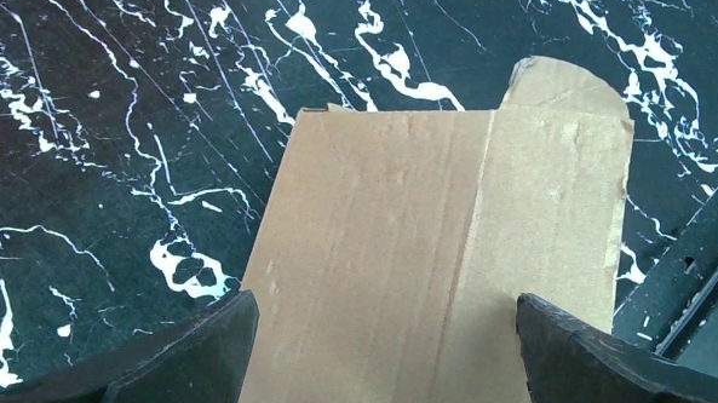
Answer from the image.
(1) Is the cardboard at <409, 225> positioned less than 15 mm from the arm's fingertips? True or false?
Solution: False
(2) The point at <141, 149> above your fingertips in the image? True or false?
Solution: True
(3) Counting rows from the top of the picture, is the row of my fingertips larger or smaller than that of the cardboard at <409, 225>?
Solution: Larger
